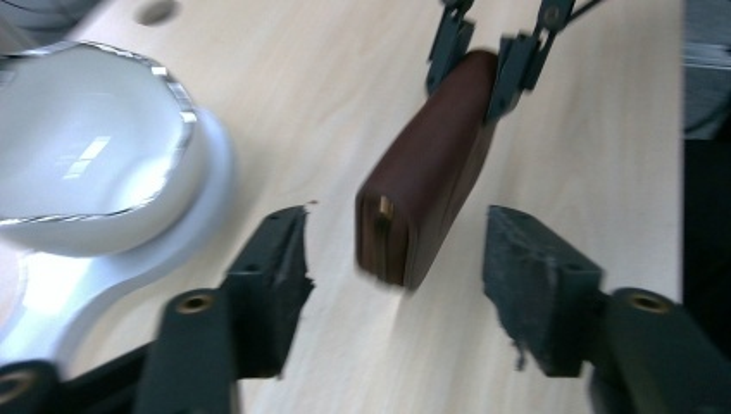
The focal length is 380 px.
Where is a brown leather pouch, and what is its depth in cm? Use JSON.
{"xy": [419, 181], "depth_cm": 14.1}
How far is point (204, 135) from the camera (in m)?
0.247
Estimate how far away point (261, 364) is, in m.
0.075
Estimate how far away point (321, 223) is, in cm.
26.4
